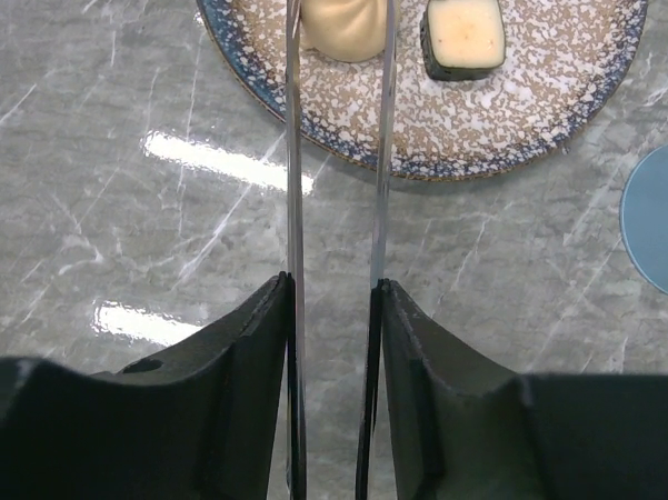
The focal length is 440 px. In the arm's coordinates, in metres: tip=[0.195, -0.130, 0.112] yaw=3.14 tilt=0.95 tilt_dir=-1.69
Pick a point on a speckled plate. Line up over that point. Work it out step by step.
Speckled plate: at (574, 19)
Going straight down, the gripper lands at: (315, 277)
Gap right in the picture: about 0.159 m
Gap up in the picture: about 0.163 m
Picture right, in the arm's axes = (cos(yaw), sin(yaw)) = (cos(3.14), sin(3.14)) = (-1.000, 0.002)
Picture up, in the arm's axes = (-sin(yaw), cos(yaw)) = (-0.002, -1.000)
Move = gap right * picture right + gap up * picture up = 0.159 * (-1.000, 0.002) + 0.163 * (-0.002, -1.000) = (-0.159, -0.163) m
Goal = tip + move = (0.195, -0.130) + (-0.159, -0.163) = (0.036, -0.293) m
Distance to move = sqrt((-0.159)^2 + (-0.163)^2) = 0.228 m
Lined up before the move (within 0.02 m)? 0.228 >= 0.02, so no
